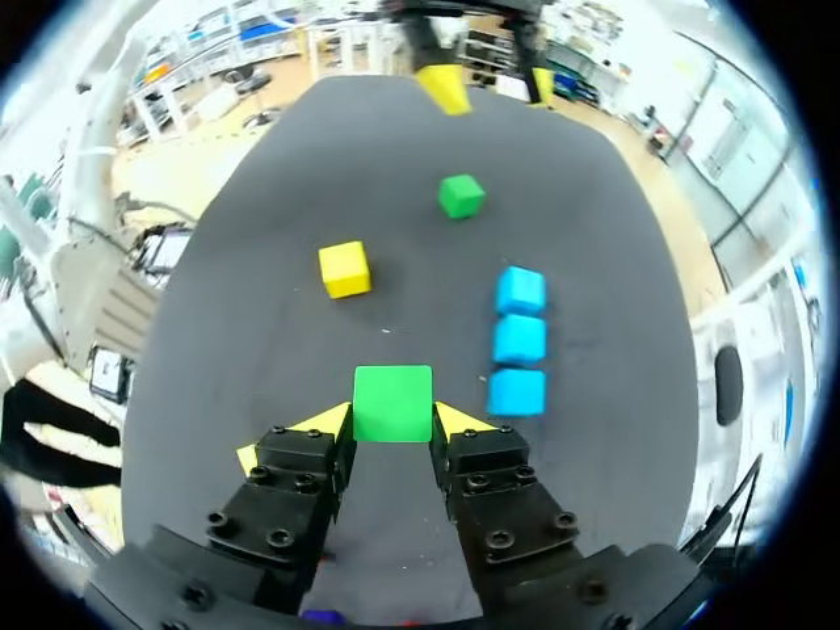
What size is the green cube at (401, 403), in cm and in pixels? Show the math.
Physical span ~ 3.0 cm
Opposite edges: (352, 403), (432, 403)
Apparent span = 432 - 352 = 80 px
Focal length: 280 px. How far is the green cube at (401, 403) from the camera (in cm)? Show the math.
Distance = focal length * physical span / apparent span = 280 * 3.0 / 80 = 10.5 cm
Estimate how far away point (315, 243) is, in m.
0.243
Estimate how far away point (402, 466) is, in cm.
17.1
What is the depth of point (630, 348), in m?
0.214
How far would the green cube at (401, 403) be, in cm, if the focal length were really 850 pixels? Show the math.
Distance = focal length * physical span / apparent span = 850 * 3.0 / 80 = 31.9 cm
